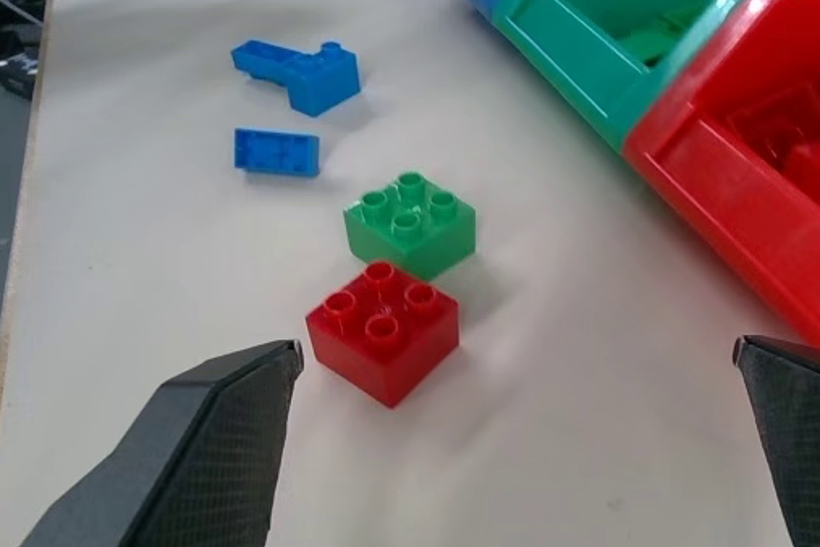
Next: overall length of the narrow blue block located at [262, 152]. In cm, please. -> about 3.3 cm
Does the red block located at [380, 330] surpass 2 cm in width? Return a boolean. -> true
Edge to edge, how wide is the narrow blue block located at [262, 152], in cm? -> about 1.6 cm
